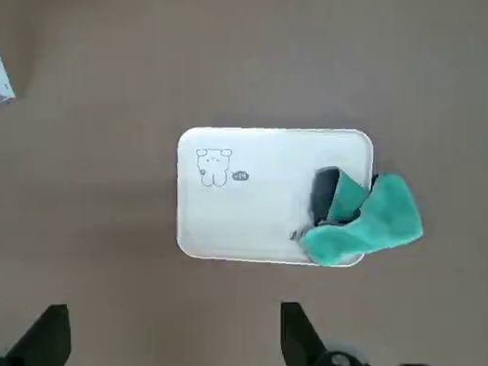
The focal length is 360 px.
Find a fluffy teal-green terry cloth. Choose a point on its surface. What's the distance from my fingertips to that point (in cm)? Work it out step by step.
Where the fingertips would meet: pixel (178, 305), depth ≈ 15.6 cm
Fluffy teal-green terry cloth: pixel (358, 220), depth ≈ 52.6 cm
Forward = object depth - fingertip depth = 52.6 - 15.6 = 37.0 cm
Right of the fingertips ≈ 24.5 cm
Down from the fingertips ≈ 0.5 cm
Total distance = √(forward² + right² + down²) = √(37.0² + 24.5² + 0.5²) = 44.4 cm
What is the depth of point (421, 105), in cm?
54.8
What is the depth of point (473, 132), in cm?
54.1
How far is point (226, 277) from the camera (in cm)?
61.9
